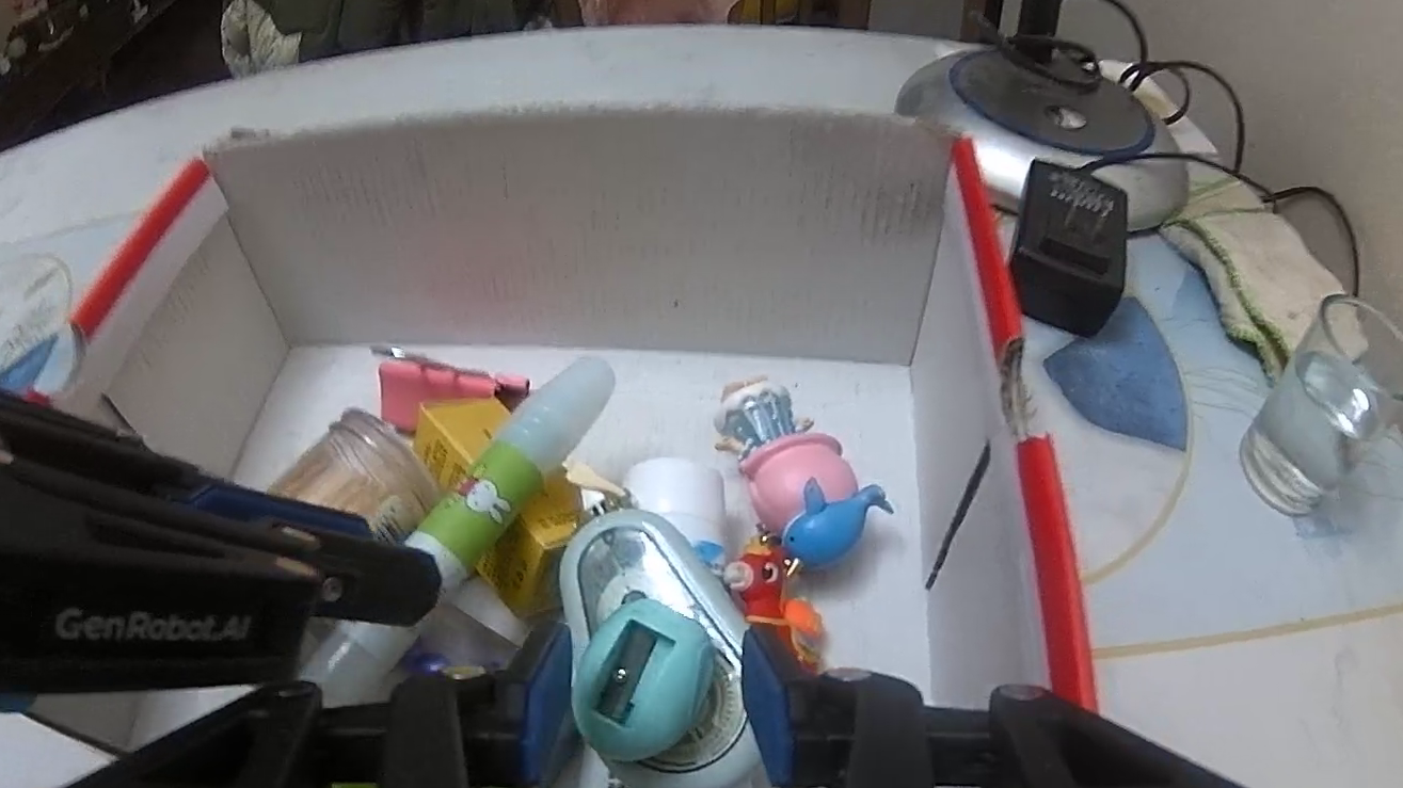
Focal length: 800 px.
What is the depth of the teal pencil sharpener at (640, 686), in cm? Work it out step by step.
Actual span ≈ 3.9 cm
Edge pixels: (604, 760), (678, 612)
Apparent span = √((678 − 604)² + (760 − 612)²) = 165 px
Depth = focal length × actual span ÷ apparent span = 800 × 3.9 ÷ 165 = 18.9 cm
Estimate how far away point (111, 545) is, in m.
0.090
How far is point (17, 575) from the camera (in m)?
0.069
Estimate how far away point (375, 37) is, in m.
1.112
